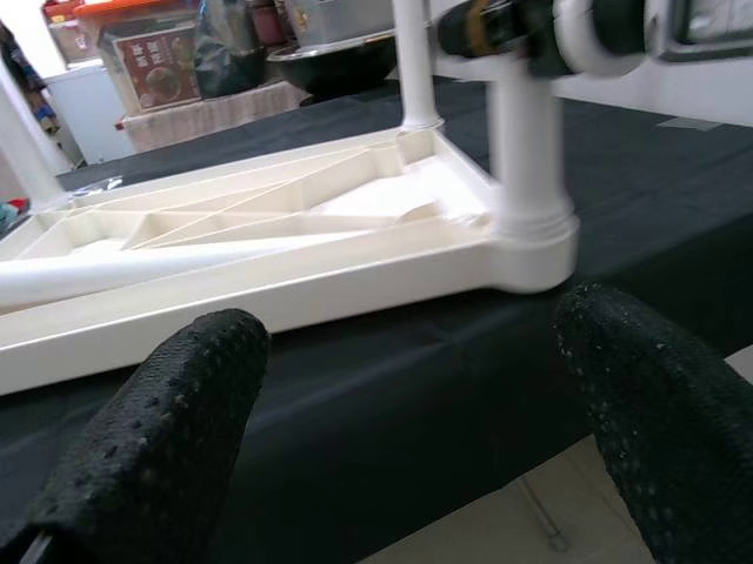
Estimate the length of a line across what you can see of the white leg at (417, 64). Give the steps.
Actual size ≈ 3.4 cm
Edge pixels: (399, 66), (431, 63)
Apparent size = √((431 - 399)² + (66 - 63)²) = 32 px
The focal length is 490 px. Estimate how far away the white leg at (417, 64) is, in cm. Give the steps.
Distance = focal length · actual size / apparent size = 490 · 3.4 / 32 = 52.1 cm
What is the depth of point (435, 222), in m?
0.323
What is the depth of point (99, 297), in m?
0.298
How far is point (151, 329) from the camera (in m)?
0.270
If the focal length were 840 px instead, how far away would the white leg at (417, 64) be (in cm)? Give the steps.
Distance = focal length · actual size / apparent size = 840 · 3.4 / 32 = 89.2 cm
